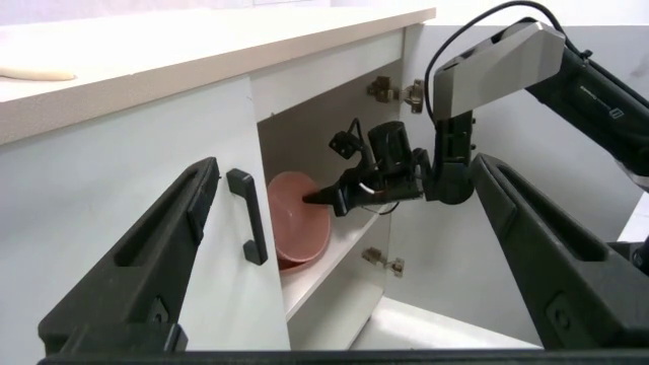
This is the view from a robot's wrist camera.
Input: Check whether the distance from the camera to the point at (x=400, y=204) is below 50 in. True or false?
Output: true
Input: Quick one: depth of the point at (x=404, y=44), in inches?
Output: 21.7 in or so.
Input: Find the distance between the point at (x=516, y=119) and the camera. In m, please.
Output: It's 0.544 m away.
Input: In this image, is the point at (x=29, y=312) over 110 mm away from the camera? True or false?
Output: true
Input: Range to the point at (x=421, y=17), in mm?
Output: It's about 519 mm away.
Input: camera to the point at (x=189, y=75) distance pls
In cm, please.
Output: Looks like 21.0 cm.
